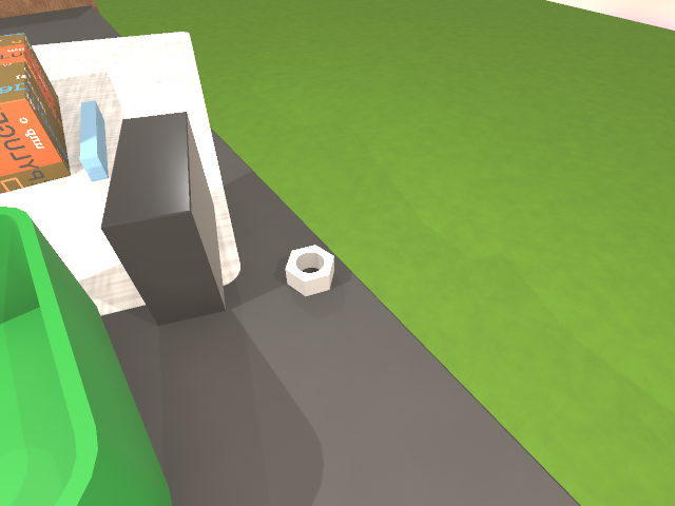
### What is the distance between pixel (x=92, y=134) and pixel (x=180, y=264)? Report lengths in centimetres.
26.0

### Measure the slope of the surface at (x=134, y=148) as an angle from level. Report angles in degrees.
0

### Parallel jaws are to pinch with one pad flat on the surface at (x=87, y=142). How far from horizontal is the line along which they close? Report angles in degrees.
90

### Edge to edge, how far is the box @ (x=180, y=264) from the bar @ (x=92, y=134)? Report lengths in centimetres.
9.1

